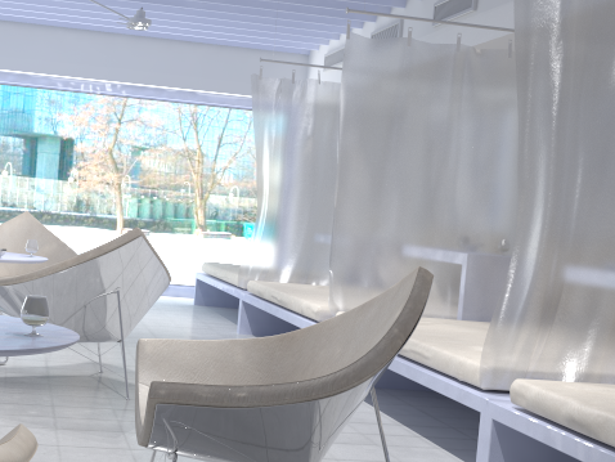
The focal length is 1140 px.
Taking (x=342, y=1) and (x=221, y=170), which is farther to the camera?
(x=221, y=170)

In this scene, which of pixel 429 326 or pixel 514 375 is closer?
pixel 514 375

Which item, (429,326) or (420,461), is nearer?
(420,461)

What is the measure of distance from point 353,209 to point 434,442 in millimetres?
1744

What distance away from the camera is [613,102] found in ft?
13.1

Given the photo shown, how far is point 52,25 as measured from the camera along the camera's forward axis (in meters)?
10.5

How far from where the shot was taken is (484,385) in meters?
3.98

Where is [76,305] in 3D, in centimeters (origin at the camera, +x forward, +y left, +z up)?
(500, 102, -33)

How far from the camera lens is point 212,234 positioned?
41.9 feet

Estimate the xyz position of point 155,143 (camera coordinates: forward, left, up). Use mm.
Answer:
(12577, 1691, 969)

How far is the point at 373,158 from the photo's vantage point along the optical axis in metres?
6.10

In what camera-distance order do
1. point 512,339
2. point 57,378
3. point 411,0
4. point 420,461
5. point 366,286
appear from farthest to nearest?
point 411,0 > point 366,286 > point 57,378 > point 420,461 > point 512,339

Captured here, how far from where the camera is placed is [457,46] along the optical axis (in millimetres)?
6197

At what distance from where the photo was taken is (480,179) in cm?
624

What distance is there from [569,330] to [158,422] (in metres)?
1.92

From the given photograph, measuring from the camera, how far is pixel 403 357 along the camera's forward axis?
196 inches

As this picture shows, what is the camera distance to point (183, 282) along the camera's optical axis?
12.7 m

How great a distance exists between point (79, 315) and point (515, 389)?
7.00 ft

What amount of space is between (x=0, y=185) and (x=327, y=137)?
518 cm

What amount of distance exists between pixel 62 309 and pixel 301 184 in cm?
352

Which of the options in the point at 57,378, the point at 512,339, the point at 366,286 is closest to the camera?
the point at 512,339

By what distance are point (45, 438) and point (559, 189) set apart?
6.50ft

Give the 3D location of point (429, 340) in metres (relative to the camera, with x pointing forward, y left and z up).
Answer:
(4.80, -0.50, -0.46)
